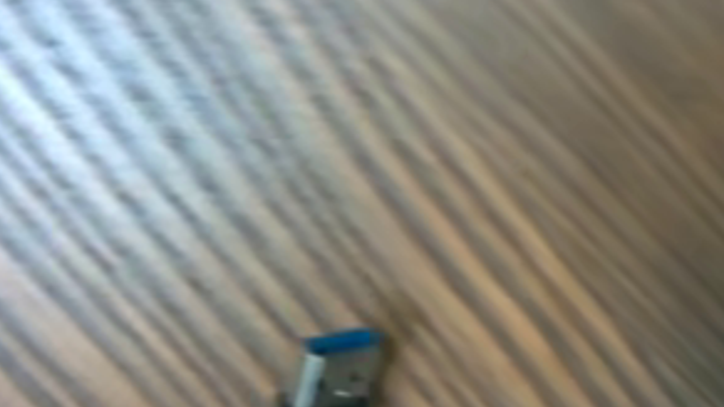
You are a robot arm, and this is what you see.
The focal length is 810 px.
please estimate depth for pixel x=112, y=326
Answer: 0.149 meters
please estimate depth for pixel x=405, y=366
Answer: 0.134 meters
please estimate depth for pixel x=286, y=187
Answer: 0.131 meters
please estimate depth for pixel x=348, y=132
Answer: 0.125 meters
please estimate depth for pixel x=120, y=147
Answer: 0.138 meters
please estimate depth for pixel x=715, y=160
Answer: 0.109 meters
